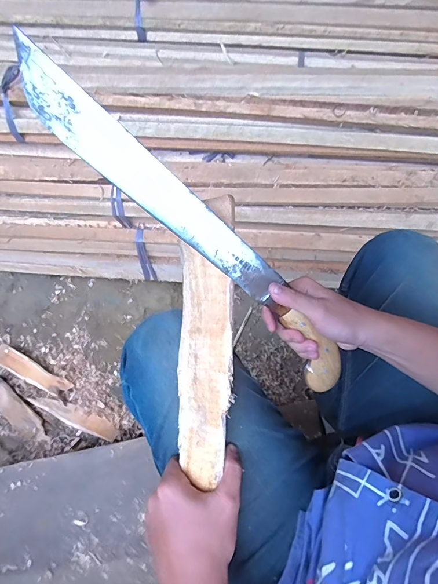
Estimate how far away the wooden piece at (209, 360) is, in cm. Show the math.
Edges: (207, 201), (204, 490)
Real span ≈ 29.8 cm
Span in the image = √((207 - 204)² + (490 - 201)²) = 289 px
Focal length ≈ 340 px
Distance from the camera = focal length × real span / span in the image = 340 × 29.8 / 289 = 35.1 cm
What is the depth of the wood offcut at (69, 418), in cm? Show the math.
Edges: (26, 398), (118, 438)
Real span ≈ 27.7 cm
Span in the image = √((118 - 26)² + (438 - 398)²) = 100 px
Distance from the camera = focal length × real span / span in the image = 340 × 27.7 / 100 = 94.2 cm
